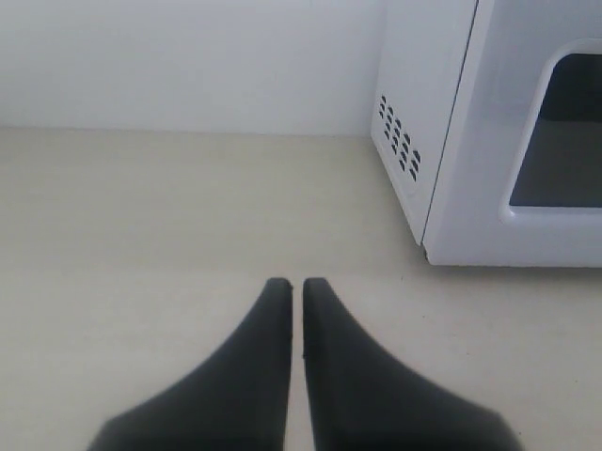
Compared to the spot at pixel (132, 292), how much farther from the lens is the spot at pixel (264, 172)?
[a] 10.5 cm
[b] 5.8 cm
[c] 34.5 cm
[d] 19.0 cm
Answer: d
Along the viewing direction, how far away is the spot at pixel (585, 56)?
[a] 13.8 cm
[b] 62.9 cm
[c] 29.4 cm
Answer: c
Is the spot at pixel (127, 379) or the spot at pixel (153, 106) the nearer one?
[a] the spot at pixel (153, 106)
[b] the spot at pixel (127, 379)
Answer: b
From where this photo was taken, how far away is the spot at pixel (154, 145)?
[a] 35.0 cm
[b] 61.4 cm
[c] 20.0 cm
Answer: b
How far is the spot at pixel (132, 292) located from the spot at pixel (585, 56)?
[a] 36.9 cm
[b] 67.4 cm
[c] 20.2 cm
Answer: a
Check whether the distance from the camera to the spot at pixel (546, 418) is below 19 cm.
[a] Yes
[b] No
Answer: b
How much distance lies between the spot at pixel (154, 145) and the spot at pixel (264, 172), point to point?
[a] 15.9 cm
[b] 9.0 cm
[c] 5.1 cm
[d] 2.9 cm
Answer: a
